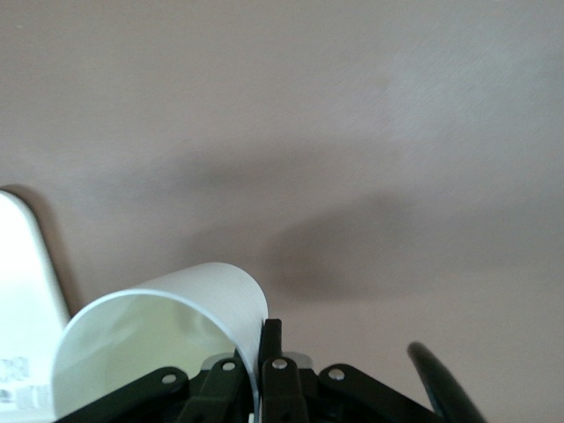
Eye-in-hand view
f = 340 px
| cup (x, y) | (150, 340) |
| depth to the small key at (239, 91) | Small key not found. |
